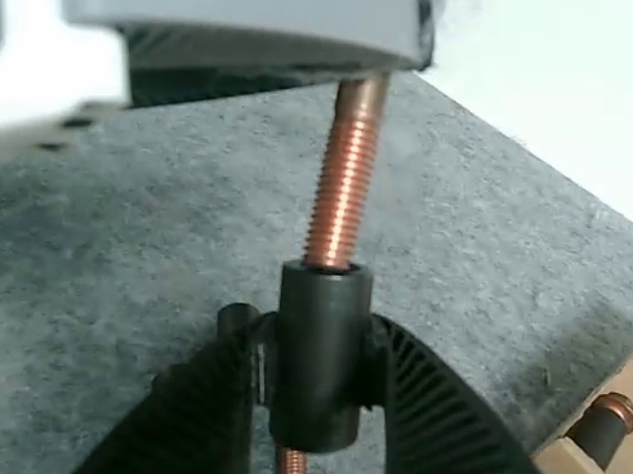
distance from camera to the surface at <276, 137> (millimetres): 368
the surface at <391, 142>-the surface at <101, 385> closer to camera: surface at <101, 385>
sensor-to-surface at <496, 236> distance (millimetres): 362
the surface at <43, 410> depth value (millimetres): 204
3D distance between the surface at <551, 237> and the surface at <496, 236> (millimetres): 45
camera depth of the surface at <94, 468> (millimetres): 79
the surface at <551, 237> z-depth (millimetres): 379
